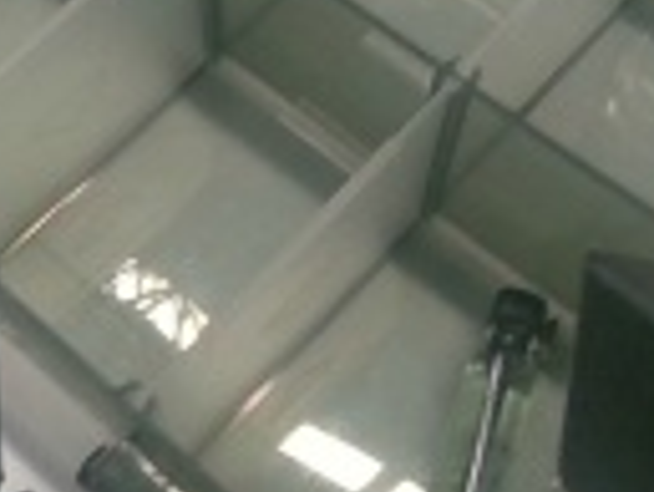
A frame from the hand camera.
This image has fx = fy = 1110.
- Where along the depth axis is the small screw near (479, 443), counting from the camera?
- Approx. 6.9 inches
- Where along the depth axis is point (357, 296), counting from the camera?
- Approx. 7.2 inches
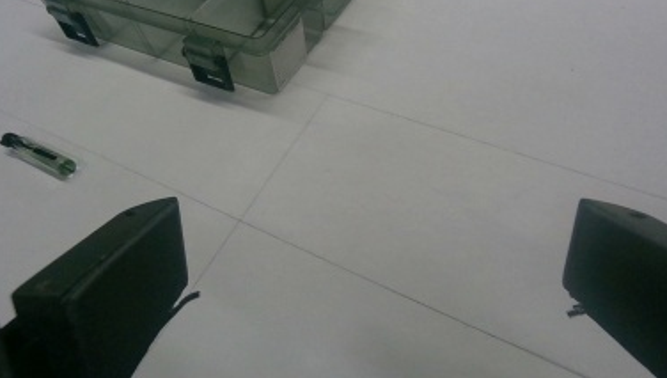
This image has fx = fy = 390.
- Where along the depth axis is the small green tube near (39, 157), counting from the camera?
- Approx. 8.5 inches
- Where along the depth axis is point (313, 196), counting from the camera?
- Approx. 7.6 inches
